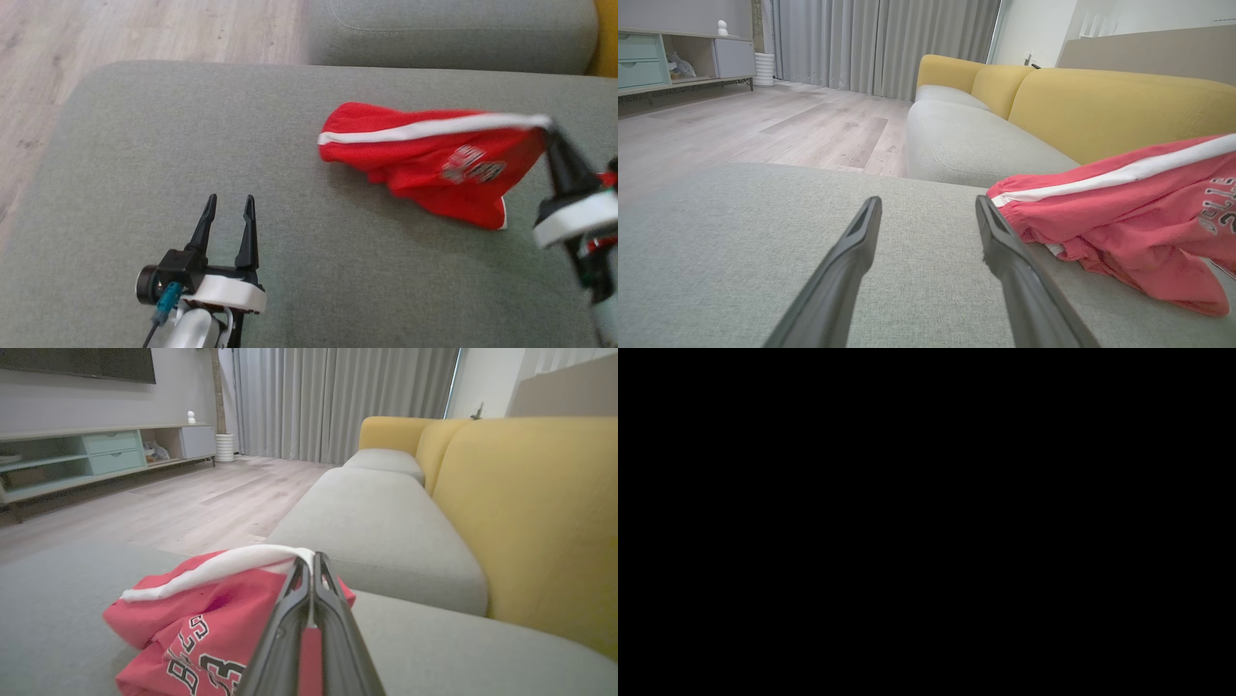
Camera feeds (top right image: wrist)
Input: Along the optical axis, what's the offset from the garment at [1126, 207] to the spot at pixel [1129, 30] in cm? Roughly is fine.
Output: around 118 cm
Input: Along the optical axis, what's the offset from the spot at pixel [1135, 231] to the spot at pixel [1047, 243] in cm? Roughly is fine.
Output: around 4 cm
Input: Along the optical axis, what's the offset from the spot at pixel [1133, 17] to the spot at pixel [834, 38] in cm? Roughly is fine.
Output: around 178 cm
Input: Along the optical axis, what's the offset from the spot at pixel [1088, 271] to the spot at pixel [1127, 49] in cm? Roughly is fine.
Output: around 85 cm
Input: Between the spot at pixel [1047, 243] and the garment at [1126, 207], what's the distance in cm? Roughly is fine.
Output: around 8 cm
